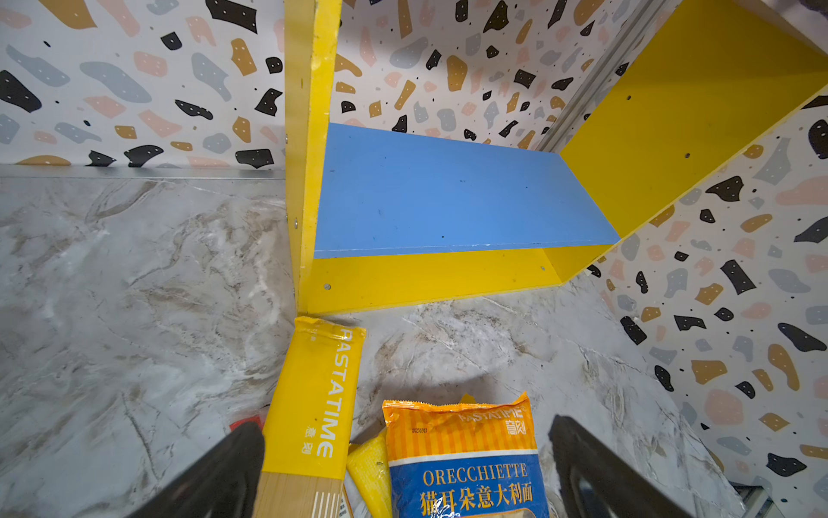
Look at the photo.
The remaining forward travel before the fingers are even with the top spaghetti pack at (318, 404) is 156 mm.
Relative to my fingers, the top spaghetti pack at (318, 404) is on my left.
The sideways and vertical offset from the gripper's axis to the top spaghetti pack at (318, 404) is 92 mm left and 163 mm down.
